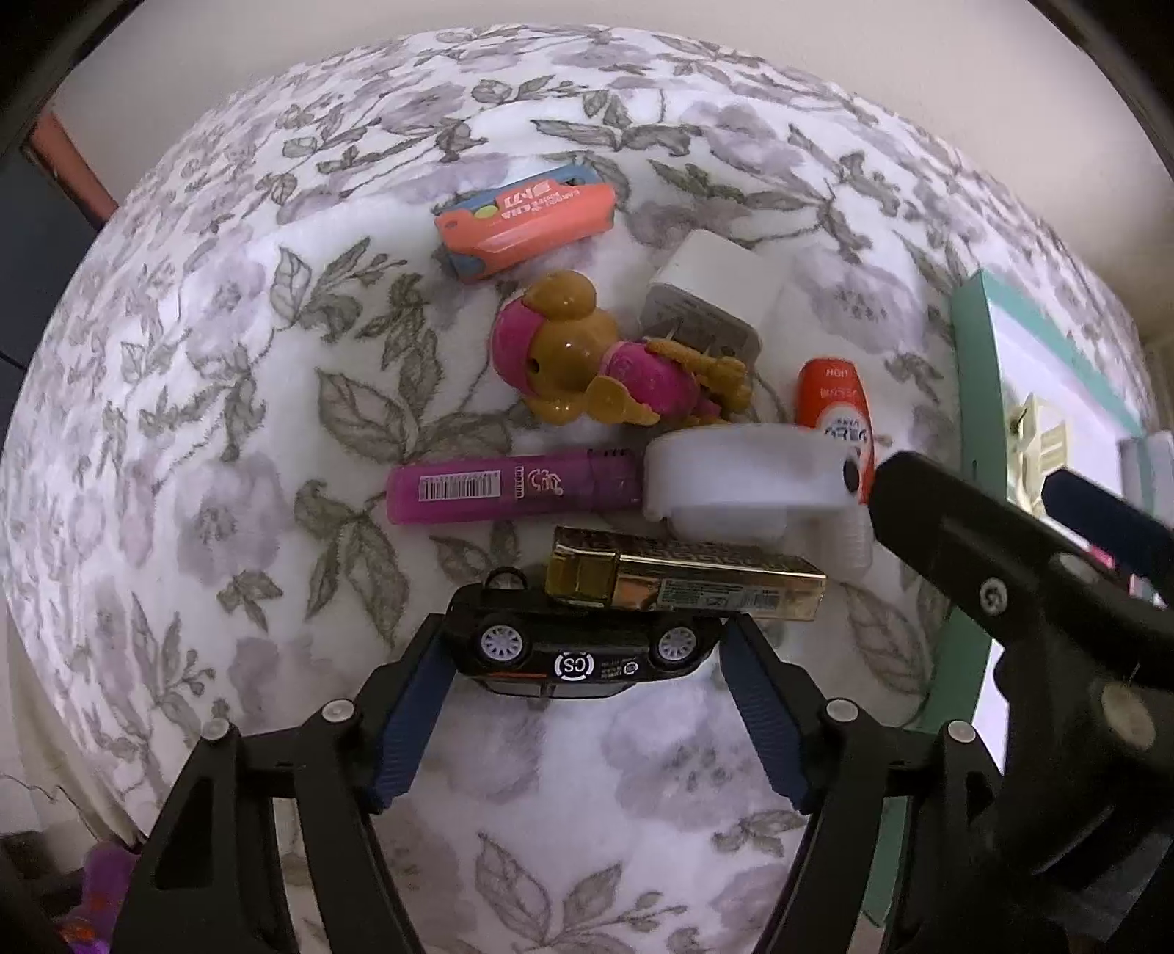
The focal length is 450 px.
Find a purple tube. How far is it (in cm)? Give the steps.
Location: (513, 486)
Edges: (512, 457), (517, 517)
Span in pixels = √((517 - 512)² + (517 - 457)²) = 60 px
True span ≈ 1.8 cm
Distance from the camera = focal length · true span / span in pixels = 450 · 1.8 / 60 = 13.5 cm
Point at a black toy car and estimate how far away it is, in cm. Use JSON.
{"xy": [579, 649], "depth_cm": 10.5}
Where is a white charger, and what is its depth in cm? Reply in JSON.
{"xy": [708, 301], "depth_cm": 12.3}
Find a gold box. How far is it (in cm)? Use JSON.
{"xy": [682, 583], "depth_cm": 11.2}
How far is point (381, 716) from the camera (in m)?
0.073
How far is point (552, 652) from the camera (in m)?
0.105
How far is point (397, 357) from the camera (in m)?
0.156
